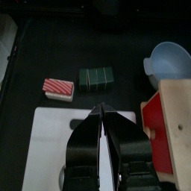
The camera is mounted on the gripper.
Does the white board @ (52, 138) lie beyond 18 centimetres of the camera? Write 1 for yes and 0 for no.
1
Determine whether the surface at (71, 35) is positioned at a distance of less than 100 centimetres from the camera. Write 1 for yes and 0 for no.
1
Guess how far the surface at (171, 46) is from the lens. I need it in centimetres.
about 35 centimetres
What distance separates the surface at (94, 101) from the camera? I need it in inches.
about 13 inches
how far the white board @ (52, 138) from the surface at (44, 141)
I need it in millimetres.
about 22 millimetres
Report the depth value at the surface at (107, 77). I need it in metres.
about 0.32 metres
